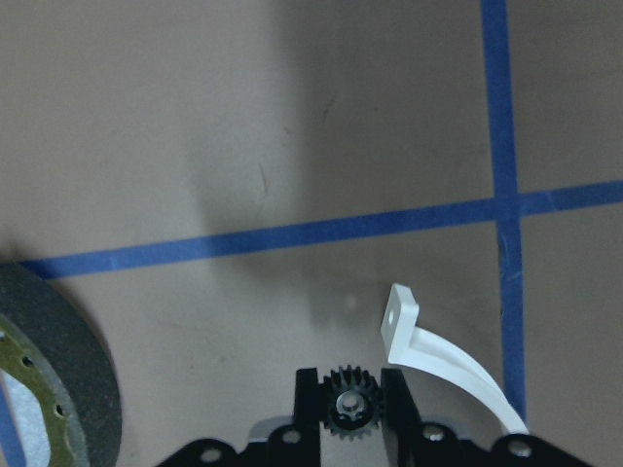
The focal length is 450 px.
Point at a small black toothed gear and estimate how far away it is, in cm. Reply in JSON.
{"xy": [353, 396], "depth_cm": 14.3}
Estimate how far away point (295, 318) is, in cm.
20.2
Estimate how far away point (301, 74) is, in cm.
17.9
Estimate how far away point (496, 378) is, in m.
0.21
